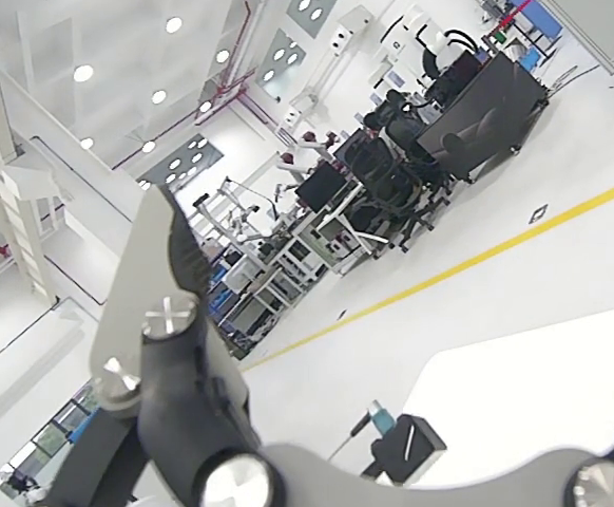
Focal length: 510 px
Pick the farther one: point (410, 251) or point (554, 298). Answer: point (410, 251)
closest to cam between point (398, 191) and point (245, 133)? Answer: point (398, 191)
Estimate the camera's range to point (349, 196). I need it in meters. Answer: 4.94 m
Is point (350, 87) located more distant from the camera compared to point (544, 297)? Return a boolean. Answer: true
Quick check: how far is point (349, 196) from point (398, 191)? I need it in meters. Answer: 0.52 m
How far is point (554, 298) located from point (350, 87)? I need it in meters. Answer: 4.37 m
